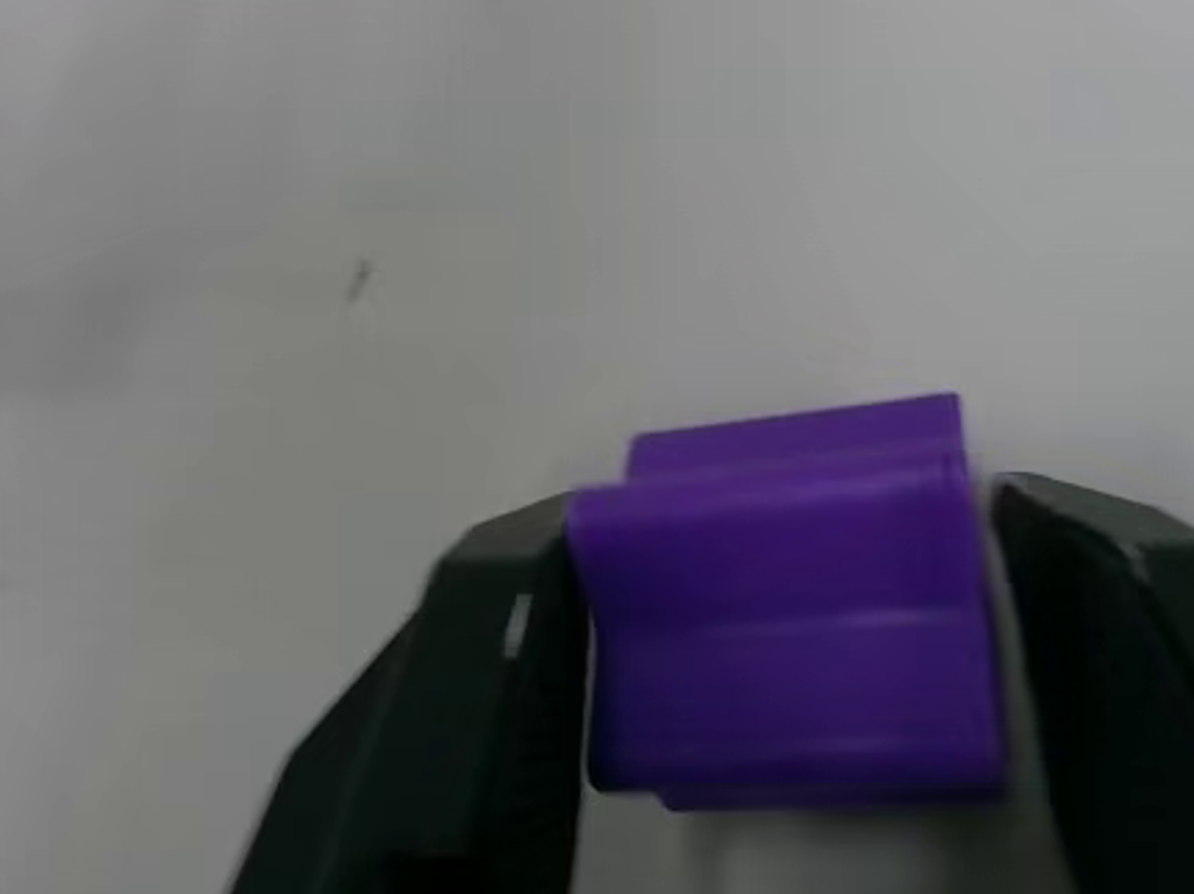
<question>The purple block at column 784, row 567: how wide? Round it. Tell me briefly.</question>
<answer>Measured across, the purple block at column 784, row 567 comes to 3 cm.</answer>
